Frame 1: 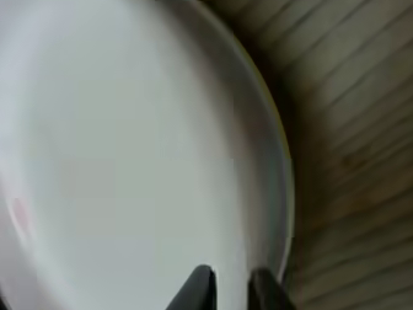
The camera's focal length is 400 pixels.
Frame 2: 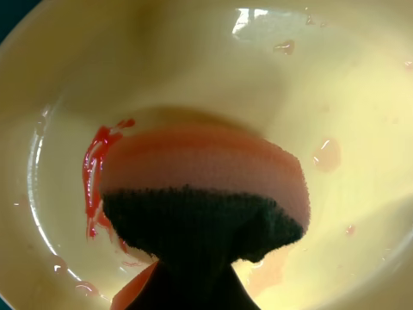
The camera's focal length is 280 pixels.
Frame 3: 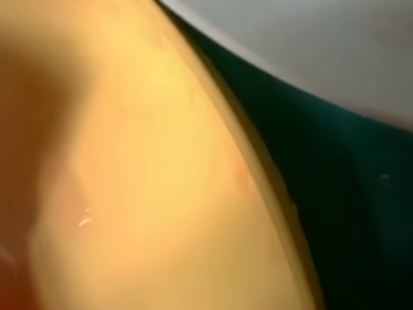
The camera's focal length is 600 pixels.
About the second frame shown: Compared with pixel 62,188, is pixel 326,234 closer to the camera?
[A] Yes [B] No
[B]

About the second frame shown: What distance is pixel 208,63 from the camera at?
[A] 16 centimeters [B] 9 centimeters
[B]

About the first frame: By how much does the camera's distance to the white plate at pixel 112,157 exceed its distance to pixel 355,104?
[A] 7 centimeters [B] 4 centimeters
[B]

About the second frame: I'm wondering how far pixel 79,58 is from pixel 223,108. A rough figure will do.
5 centimeters.

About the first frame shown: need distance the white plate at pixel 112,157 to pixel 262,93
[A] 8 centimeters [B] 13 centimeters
[A]

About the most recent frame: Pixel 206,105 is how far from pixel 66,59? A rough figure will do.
3 centimeters.

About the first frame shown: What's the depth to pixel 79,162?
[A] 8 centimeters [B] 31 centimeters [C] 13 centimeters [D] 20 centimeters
[D]

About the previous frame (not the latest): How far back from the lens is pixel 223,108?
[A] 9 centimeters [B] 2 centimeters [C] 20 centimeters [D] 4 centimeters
[A]

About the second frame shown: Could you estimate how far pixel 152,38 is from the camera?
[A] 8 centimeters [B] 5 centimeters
[A]

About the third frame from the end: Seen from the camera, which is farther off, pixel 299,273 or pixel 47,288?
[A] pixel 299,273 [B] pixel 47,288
[B]

